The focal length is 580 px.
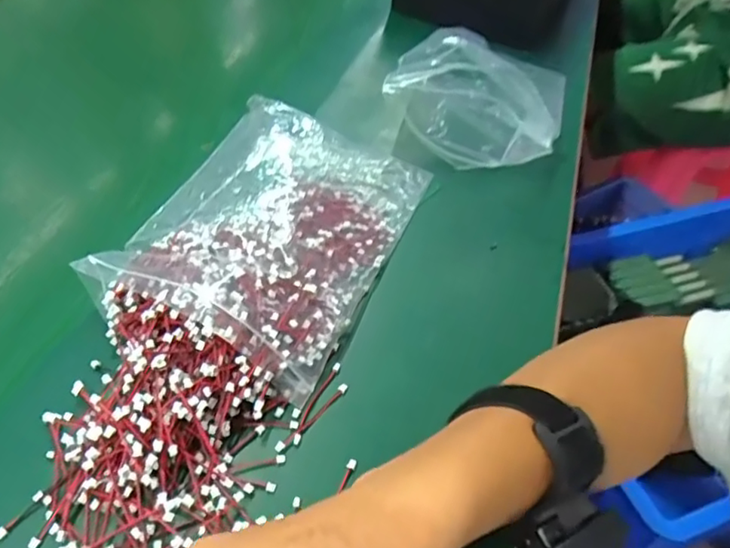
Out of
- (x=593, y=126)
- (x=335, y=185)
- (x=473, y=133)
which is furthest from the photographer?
(x=593, y=126)

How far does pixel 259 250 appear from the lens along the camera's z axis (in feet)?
1.253

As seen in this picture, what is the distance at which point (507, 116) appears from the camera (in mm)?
526

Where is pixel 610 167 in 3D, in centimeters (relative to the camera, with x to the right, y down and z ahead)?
(52.5, -22.7, 125.1)

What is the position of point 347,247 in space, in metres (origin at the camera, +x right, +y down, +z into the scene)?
(-0.013, -0.019, 0.426)

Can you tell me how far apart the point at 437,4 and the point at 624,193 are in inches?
23.59

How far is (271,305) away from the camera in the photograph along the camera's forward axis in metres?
0.350

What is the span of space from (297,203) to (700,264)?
0.724 meters

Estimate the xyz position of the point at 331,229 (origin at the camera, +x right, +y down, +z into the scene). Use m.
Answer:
(-0.025, -0.033, 0.432)

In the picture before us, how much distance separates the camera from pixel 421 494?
22.0 centimetres

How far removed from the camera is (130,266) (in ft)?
1.212

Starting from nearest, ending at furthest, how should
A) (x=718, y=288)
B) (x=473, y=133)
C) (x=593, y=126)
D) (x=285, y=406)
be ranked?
(x=285, y=406) < (x=473, y=133) < (x=718, y=288) < (x=593, y=126)

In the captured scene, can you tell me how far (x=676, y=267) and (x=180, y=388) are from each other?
2.677ft

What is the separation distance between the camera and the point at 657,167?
1.238 meters

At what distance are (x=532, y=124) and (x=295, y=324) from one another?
0.307 m

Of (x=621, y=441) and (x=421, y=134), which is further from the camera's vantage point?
(x=421, y=134)

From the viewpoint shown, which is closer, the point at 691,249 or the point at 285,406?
the point at 285,406

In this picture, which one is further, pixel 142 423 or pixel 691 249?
pixel 691 249

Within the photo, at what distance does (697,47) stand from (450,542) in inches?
46.93

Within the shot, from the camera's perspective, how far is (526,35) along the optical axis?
811 mm

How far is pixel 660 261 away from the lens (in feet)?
2.925

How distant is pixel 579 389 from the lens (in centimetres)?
31.8

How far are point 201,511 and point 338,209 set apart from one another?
23.7 centimetres
